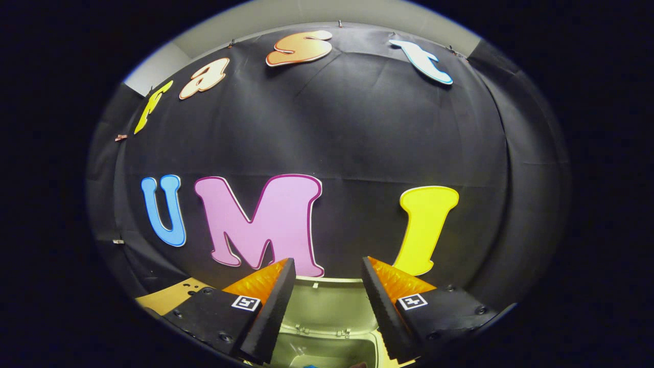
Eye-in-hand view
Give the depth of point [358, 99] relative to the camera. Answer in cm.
30.1 cm
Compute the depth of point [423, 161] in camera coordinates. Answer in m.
0.291 m
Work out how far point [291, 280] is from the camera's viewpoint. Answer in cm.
11.8 cm
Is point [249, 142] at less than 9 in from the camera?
no
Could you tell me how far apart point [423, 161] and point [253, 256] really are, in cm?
46.9 cm
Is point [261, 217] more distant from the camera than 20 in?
no
